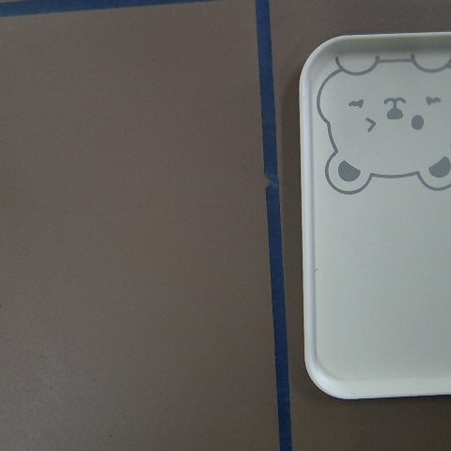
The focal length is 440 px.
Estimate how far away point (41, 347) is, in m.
0.34
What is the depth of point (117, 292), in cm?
33.7
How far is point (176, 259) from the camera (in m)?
0.33
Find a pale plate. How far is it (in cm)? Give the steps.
Position in the image: (408, 281)
Endpoints: (404, 34), (411, 395)
Size in pixels = sqrt((411 - 404)^2 + (395 - 34)^2) = 361 px
Real size: about 27.0 cm
Distance = focal length * real size / size in pixels = 440 * 27.0 / 361 = 32.9 cm
